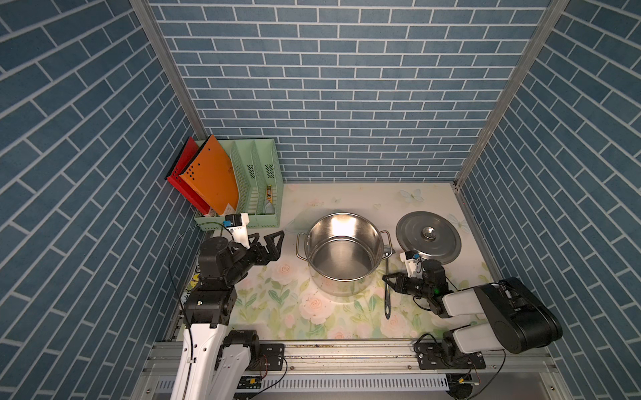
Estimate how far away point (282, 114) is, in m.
0.98
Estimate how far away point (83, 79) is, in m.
0.55
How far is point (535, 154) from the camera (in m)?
0.81
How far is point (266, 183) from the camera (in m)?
1.19
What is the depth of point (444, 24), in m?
0.76
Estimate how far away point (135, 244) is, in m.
0.69
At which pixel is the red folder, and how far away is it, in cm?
(191, 147), 91.7 cm
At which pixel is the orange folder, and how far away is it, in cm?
(213, 178), 101.7 cm
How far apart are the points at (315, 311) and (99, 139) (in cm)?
76.7
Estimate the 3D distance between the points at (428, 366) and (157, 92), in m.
1.20
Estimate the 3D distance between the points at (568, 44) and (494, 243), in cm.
69.6
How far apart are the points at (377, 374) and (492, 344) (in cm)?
36.3
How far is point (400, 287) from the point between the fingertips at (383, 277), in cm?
11.0
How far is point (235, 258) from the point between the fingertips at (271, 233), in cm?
14.2
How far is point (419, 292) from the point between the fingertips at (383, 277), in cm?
14.6
